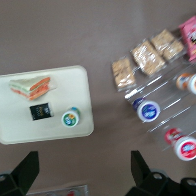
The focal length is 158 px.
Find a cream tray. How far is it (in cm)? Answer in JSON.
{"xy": [6, 122], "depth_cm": 61.0}
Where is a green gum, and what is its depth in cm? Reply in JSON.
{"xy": [71, 118], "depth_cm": 52.1}
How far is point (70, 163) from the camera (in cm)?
63.9
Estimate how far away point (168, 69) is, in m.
0.566
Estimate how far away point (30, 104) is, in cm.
59.8
